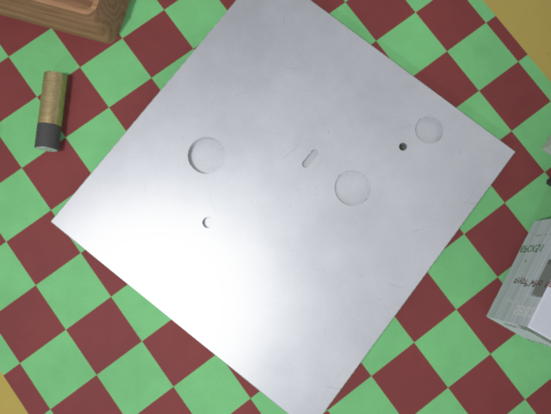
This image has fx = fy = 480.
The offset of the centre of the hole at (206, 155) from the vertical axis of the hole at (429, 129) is 15 cm.
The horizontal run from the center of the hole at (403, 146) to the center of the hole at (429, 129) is 2 cm.
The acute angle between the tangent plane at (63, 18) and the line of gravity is 0 deg.
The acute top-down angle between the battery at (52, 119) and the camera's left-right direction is 86 deg.
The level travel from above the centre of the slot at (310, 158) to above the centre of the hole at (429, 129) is 8 cm.
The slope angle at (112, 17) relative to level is 90 deg.
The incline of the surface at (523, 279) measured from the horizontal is 90 deg.
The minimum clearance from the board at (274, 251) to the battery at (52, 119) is 3 cm.
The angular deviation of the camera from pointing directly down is 6 deg.
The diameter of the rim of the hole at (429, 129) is 2 cm.
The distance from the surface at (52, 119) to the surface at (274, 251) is 16 cm.
